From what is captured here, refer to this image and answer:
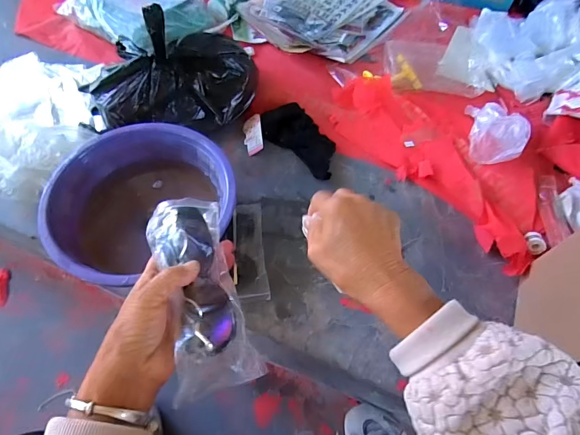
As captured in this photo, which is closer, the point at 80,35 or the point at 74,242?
the point at 74,242

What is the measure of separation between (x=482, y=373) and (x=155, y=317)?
237mm

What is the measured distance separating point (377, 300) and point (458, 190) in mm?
488

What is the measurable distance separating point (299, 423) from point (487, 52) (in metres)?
0.906

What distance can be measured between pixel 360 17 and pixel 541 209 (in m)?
0.644

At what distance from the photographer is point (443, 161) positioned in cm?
72.9

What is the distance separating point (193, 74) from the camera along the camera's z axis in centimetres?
72.0

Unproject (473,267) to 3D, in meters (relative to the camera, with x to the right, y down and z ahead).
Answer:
(0.322, 0.088, 0.652)

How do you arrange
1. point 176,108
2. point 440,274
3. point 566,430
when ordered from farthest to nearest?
point 176,108 → point 440,274 → point 566,430

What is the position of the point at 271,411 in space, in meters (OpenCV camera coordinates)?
(-0.034, 0.362, 0.693)

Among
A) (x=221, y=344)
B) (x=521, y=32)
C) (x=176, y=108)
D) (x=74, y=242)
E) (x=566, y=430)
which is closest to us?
(x=566, y=430)

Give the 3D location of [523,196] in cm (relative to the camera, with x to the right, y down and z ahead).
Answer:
(44.6, -4.1, 70.9)

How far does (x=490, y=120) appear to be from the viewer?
28.56 inches

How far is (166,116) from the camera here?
0.735m

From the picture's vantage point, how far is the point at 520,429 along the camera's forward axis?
0.762 ft

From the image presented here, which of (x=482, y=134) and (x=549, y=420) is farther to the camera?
(x=482, y=134)

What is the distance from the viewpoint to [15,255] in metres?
0.836

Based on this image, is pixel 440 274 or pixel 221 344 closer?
pixel 221 344

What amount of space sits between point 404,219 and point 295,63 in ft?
1.555

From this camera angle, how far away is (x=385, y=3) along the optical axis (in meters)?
1.010

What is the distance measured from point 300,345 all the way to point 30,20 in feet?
3.626

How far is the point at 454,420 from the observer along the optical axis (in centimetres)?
23.7

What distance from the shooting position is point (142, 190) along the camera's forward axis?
2.159 ft
